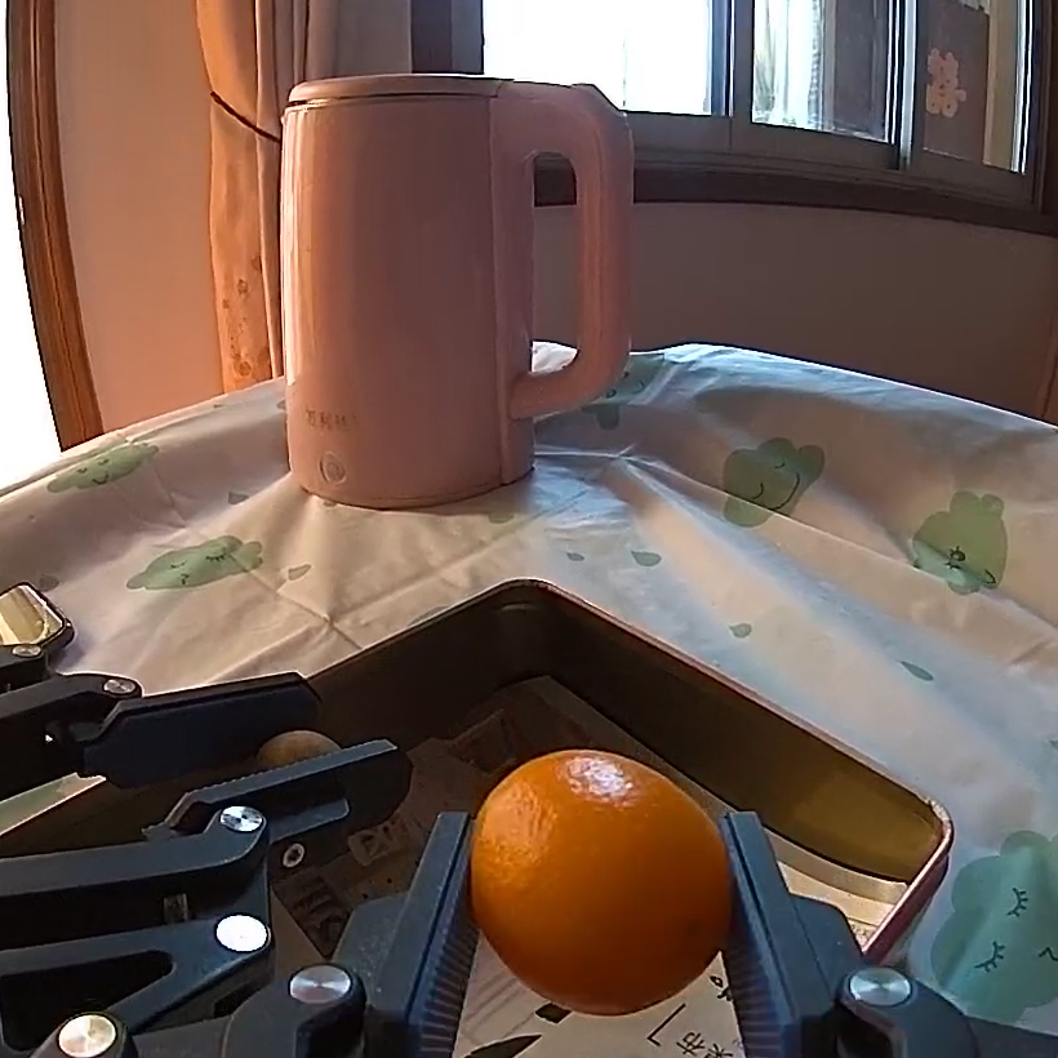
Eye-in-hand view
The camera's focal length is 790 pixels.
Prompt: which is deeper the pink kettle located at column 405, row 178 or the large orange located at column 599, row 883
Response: The pink kettle is more distant.

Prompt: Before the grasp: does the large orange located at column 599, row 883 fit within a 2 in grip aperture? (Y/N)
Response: Y

